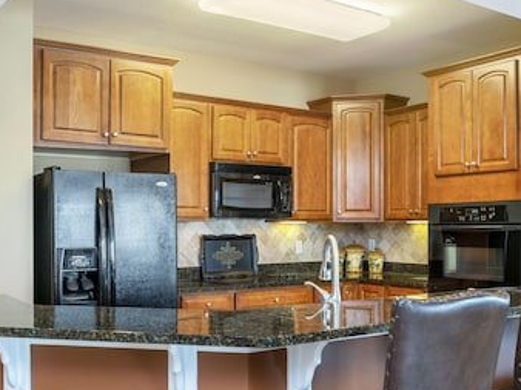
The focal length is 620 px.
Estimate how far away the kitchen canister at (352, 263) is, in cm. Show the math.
Edge pixels: (354, 243), (354, 279)
True size ≈ 31.8 cm
Apparent size = 279 - 243 = 36 px
Distance from the camera = focal length · true size / apparent size = 620 · 31.8 / 36 = 547.7 cm
